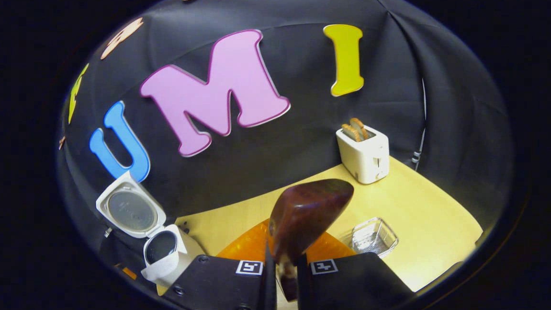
camera range to the spot at (233, 226) (millimetres)	517
the spot at (338, 123) rearward offset from the spoon @ (308, 213) (millimetres)	457
Euclidean distance the spoon @ (308, 213) to the spot at (261, 114) (millimetres)	388
closer to viewer the spot at (200, 99) vs the toaster @ (364, 153)	spot at (200, 99)
sensor-to-spot at (234, 120) distance (millimetres)	403
range to the spot at (261, 114) (millimetres)	411
range to the spot at (397, 76) (millimetres)	384
the spot at (305, 253) camera distance (millimetres)	76
